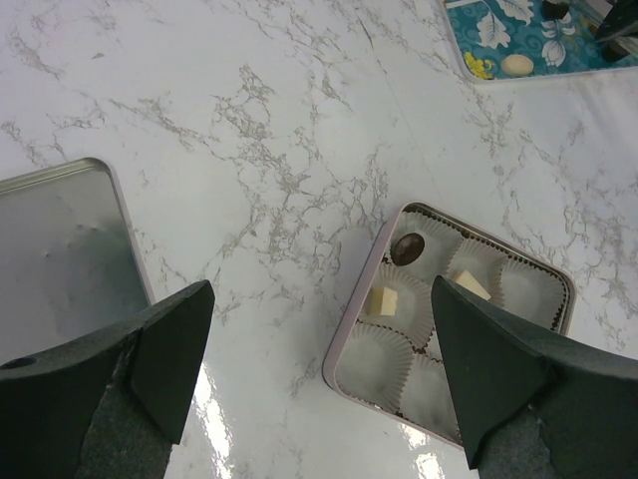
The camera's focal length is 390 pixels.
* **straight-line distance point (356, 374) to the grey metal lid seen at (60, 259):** 28.6 centimetres.
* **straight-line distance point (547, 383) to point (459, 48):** 49.1 centimetres.
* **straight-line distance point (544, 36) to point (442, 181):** 26.0 centimetres.
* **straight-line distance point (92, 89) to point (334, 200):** 27.2 centimetres.
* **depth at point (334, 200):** 40.1 centimetres.
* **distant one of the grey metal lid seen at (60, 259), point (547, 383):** The grey metal lid seen at (60, 259).
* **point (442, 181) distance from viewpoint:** 42.5 centimetres.
